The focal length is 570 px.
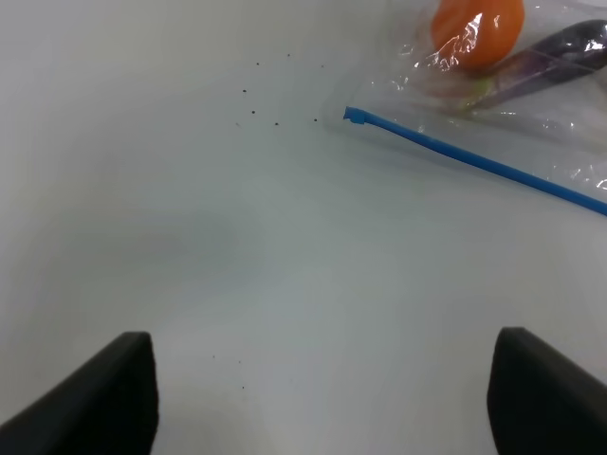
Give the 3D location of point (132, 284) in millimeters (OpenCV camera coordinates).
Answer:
(-122, 37, 398)

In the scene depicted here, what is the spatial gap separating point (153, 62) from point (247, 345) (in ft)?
0.84

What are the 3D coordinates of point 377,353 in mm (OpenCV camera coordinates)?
(45, 81, 380)

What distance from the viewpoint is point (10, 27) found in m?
0.49

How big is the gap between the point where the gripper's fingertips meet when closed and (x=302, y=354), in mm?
259

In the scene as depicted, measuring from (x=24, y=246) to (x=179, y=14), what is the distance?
0.24 metres

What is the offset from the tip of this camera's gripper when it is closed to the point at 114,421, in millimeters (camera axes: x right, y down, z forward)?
(-37, 3, -22)

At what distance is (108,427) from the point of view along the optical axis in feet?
0.33

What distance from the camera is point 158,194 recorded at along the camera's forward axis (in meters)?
0.43

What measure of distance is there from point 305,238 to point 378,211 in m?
0.06

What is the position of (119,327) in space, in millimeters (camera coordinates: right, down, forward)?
(-126, 64, 384)

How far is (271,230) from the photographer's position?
0.42 m

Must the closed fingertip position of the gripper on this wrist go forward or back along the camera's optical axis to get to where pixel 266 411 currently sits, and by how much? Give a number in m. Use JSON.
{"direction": "forward", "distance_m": 0.232}

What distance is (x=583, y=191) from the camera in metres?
0.46

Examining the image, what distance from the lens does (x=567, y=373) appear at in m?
0.10

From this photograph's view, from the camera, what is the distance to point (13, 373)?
0.36 meters

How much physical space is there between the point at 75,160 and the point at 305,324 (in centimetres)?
21.4

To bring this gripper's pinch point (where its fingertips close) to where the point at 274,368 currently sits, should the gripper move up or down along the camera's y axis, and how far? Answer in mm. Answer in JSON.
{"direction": "down", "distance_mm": 59}

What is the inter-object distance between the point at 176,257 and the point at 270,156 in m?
0.11

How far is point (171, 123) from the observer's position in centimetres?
45.4

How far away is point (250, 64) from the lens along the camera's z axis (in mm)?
488
